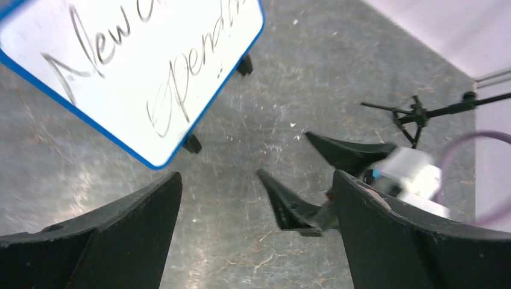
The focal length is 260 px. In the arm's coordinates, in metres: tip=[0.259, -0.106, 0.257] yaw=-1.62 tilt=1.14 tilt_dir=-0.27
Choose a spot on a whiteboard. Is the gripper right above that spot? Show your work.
Whiteboard: pixel (133, 66)
Spot straight below the gripper: (181, 190)
Offset right in the image ≈ -0.073 m
Offset up in the image ≈ 0.118 m
Image right, in the arm's axes = (cos(yaw), sin(yaw)) = (cos(-1.62), sin(-1.62)) = (-0.049, -0.999)
Image up, in the arm's axes = (-sin(yaw), cos(yaw)) = (0.999, -0.049)
Move = offset right * image right + offset up * image up = -0.073 * (-0.049, -0.999) + 0.118 * (0.999, -0.049) = (0.121, 0.067) m
New position = tip + move = (0.259, -0.106) + (0.121, 0.067) = (0.380, -0.039) m
Distance to move = sqrt(0.121^2 + 0.067^2) = 0.138 m
Lined up (within 0.02 m)? 0.138 >= 0.02, so no
